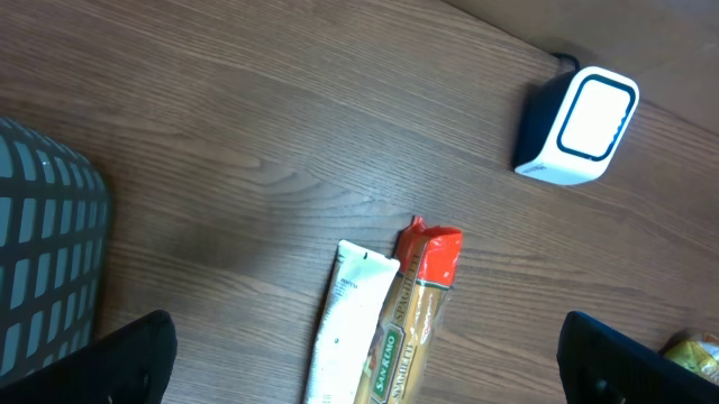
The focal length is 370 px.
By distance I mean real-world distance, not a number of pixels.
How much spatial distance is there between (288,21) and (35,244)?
306 millimetres

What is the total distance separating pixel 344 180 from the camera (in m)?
0.41

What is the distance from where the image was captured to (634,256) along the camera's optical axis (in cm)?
50.2

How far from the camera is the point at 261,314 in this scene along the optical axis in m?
0.39

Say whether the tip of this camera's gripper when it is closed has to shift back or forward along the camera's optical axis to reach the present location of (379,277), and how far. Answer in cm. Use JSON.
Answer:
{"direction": "forward", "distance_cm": 28.3}

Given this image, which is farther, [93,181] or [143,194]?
[143,194]

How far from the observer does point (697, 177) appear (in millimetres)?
527

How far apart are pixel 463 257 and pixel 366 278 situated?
0.13m

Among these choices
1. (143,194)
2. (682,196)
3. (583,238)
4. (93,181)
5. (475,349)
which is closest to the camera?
(93,181)

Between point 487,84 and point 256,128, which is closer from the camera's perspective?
point 256,128

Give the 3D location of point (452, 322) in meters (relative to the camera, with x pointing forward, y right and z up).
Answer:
(0.439, 0.109, -0.144)

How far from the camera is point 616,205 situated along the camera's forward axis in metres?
0.49

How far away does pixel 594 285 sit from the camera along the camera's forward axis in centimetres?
48.7

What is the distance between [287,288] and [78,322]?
0.600 ft

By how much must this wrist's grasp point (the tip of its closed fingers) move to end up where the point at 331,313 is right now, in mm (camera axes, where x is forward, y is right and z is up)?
(283, -30, -81)

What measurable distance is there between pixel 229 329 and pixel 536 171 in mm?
388

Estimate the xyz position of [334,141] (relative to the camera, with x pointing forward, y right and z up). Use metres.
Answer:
(0.405, -0.031, 0.068)

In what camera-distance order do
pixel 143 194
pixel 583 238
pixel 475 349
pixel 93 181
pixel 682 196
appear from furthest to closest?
pixel 682 196 > pixel 583 238 > pixel 475 349 > pixel 143 194 > pixel 93 181

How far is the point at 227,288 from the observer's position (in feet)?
1.25

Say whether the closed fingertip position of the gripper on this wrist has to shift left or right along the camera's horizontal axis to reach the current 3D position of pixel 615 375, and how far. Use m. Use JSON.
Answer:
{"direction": "right", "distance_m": 0.047}

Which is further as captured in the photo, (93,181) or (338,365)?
(338,365)

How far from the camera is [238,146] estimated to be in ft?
1.25

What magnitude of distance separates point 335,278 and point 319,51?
250mm

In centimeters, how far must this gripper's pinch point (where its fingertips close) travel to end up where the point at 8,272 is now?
21.9

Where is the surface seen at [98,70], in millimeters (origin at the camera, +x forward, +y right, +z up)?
(353, -258, 131)

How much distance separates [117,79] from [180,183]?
0.387ft

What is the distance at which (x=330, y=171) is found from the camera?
405 millimetres
